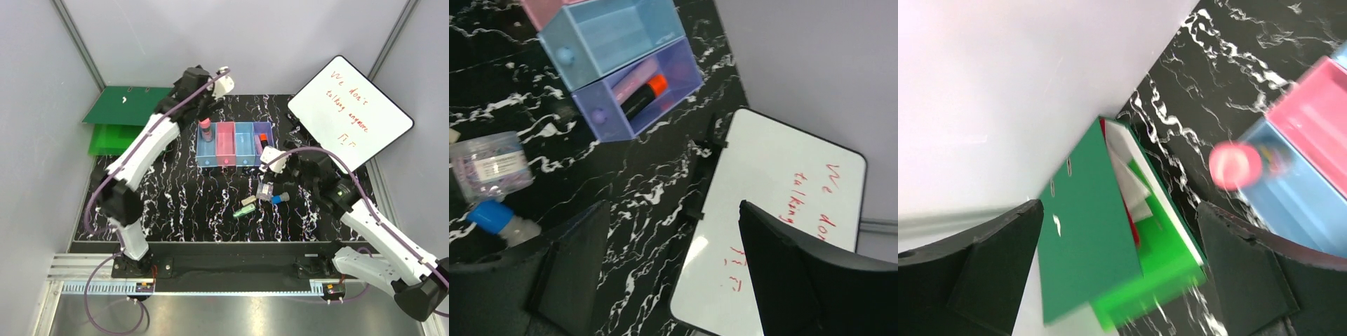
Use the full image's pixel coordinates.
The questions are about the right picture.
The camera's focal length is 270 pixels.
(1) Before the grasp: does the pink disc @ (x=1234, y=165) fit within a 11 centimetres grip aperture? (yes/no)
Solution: yes
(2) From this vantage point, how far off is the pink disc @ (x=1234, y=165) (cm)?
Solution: 25.5 centimetres
